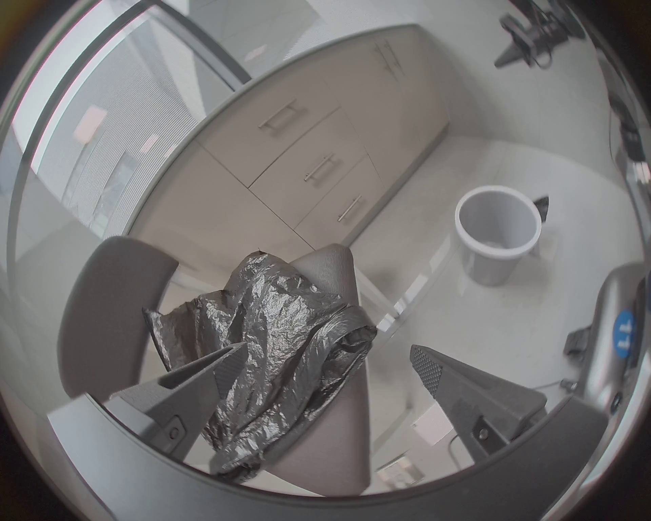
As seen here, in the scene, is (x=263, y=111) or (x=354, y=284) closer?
(x=354, y=284)

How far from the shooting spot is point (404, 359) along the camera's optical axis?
50.6 centimetres

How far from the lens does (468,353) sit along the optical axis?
40.0cm

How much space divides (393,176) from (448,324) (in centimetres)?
69.9

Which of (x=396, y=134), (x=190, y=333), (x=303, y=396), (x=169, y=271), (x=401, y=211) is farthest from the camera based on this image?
(x=401, y=211)

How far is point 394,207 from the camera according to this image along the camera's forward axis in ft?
2.89

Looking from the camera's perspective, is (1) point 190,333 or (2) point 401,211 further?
(2) point 401,211

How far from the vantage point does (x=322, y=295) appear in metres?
0.21

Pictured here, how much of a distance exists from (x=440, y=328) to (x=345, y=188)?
62.7cm

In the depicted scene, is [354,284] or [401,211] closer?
[354,284]

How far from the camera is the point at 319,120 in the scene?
501 mm

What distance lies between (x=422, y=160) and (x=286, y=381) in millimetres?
1249

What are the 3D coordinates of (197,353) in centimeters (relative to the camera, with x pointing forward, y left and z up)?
(27.8, 25.6, -18.5)

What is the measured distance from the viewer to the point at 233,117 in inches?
14.83

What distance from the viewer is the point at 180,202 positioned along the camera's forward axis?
16.16 inches

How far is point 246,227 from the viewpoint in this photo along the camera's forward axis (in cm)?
55.5

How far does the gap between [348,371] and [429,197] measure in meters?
0.90

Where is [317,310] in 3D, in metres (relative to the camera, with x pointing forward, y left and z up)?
(0.185, 0.008, -0.053)

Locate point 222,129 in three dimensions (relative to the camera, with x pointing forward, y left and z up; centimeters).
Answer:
(38.0, 29.1, 37.3)

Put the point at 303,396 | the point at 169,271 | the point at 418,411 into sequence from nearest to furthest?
1. the point at 303,396
2. the point at 169,271
3. the point at 418,411

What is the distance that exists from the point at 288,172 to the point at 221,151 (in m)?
0.22

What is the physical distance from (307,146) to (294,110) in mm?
127

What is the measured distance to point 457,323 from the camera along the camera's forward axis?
0.47 metres
